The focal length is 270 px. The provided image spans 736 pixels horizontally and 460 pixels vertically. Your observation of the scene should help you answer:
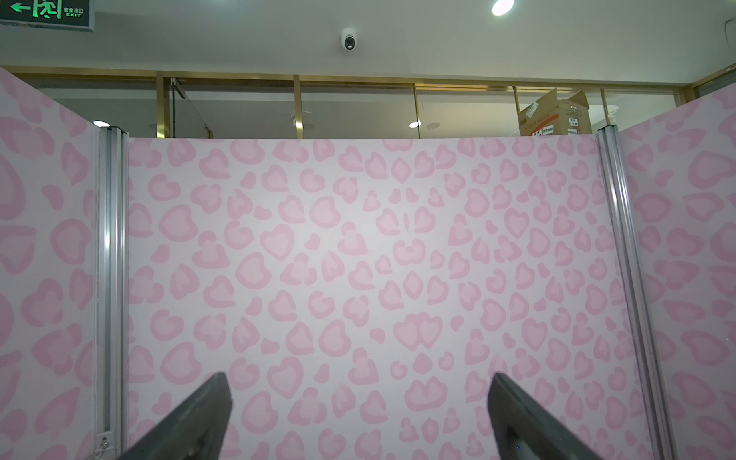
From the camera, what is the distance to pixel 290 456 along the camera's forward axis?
0.53 meters

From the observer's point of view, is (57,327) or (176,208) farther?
(176,208)

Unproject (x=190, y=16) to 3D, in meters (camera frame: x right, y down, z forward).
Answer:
(-1.039, -1.170, 1.547)

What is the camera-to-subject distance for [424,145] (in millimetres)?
691

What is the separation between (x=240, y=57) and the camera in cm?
185.9

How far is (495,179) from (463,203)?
11.2cm

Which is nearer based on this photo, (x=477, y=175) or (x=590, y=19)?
(x=477, y=175)

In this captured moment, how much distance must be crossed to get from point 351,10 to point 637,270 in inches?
71.95

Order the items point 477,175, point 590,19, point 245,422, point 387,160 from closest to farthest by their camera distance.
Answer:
point 245,422, point 387,160, point 477,175, point 590,19

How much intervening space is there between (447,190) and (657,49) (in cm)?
303.8

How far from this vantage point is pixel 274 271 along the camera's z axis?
570 millimetres

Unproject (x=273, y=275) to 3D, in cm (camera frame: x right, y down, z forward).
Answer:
(-20.4, 9.2, 56.9)

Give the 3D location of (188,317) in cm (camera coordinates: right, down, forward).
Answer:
(-35.6, 16.2, 51.7)

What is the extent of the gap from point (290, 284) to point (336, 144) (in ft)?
1.05

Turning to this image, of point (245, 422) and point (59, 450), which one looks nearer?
point (59, 450)

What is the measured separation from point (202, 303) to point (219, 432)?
1.745 ft

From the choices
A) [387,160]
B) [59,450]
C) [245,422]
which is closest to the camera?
[59,450]

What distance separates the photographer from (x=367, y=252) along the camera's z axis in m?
0.63

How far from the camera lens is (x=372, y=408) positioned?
0.58 m

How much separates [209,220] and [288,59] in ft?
5.95

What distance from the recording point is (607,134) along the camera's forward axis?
30.29 inches

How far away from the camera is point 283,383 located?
0.54 m

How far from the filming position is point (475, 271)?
2.232 ft
